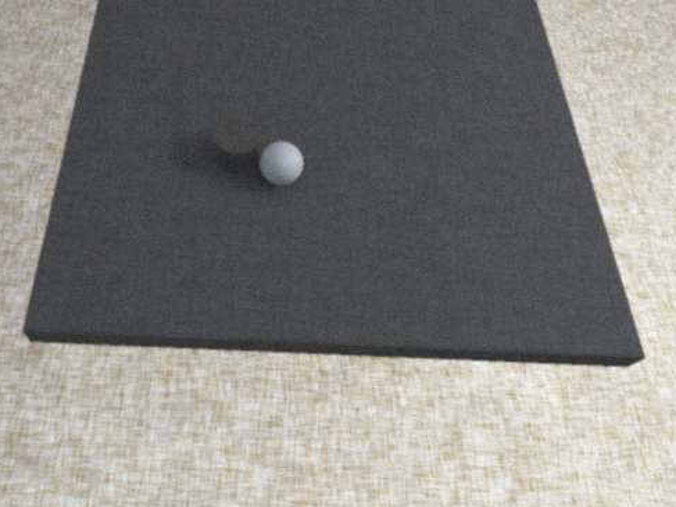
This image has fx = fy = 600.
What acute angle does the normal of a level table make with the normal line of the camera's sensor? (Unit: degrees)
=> Roughly 31 degrees.
